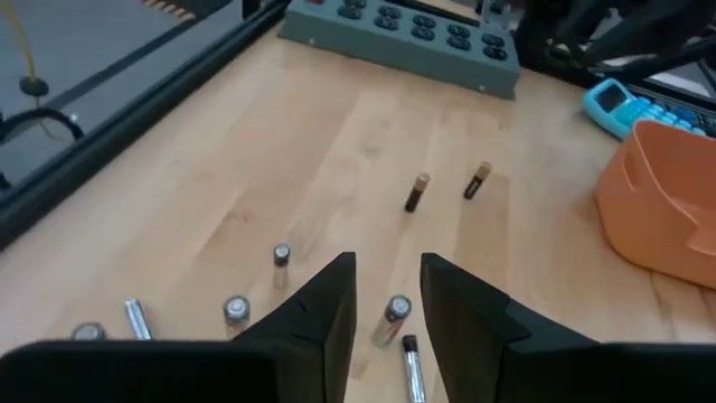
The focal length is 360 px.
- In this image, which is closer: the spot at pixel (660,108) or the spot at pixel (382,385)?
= spot at pixel (382,385)
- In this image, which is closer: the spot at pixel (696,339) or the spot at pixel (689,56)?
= spot at pixel (696,339)
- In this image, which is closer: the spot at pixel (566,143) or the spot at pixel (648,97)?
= spot at pixel (566,143)
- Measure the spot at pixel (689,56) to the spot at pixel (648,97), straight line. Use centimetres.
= 7
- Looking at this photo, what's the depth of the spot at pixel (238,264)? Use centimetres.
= 27
